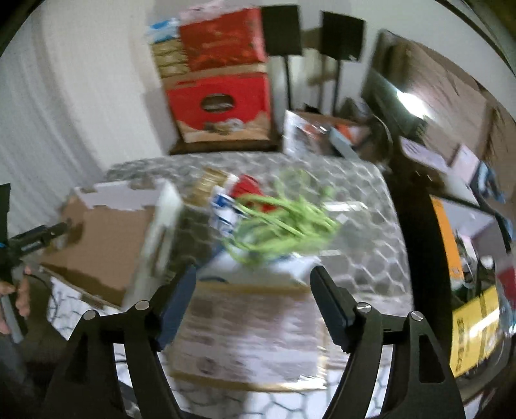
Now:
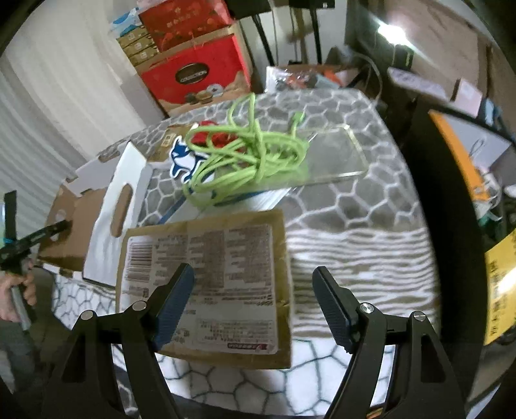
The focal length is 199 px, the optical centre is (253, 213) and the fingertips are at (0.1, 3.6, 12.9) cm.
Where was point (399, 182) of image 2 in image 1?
[397, 258]
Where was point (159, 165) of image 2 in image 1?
[194, 208]
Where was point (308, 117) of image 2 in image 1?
[335, 191]
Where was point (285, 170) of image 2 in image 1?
[316, 241]
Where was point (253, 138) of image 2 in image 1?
[299, 214]
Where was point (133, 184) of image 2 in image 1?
[166, 224]
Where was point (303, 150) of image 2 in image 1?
[333, 227]
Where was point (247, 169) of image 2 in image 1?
[287, 237]
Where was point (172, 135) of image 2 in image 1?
[210, 181]
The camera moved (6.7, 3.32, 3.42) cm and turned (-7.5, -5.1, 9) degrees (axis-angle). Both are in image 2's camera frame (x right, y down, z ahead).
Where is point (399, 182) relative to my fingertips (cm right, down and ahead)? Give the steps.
Match in image 1: (397, 258)
Lens distortion: too large to triangulate
Estimated depth ≈ 16.4 cm
Right of the camera ≈ 15.2 cm
Down from the camera ≈ -3.2 cm
From the fingertips = (right, down, depth) − fingertips = (15.2, -3.2, 16.4) − (0.1, 3.6, 12.9) = (15.1, -6.8, 3.5) cm
Between the fingers? no
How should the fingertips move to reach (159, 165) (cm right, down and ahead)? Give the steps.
Match in image 1: (194, 208)
Lens distortion: too large to triangulate
Estimated depth ≈ 24.3 cm
Right of the camera ≈ -12.8 cm
Down from the camera ≈ -6.5 cm
From the fingertips = (right, down, depth) − fingertips = (-12.8, -6.5, 24.3) − (0.1, 3.6, 12.9) = (-12.9, -10.1, 11.4) cm
Between the fingers? no
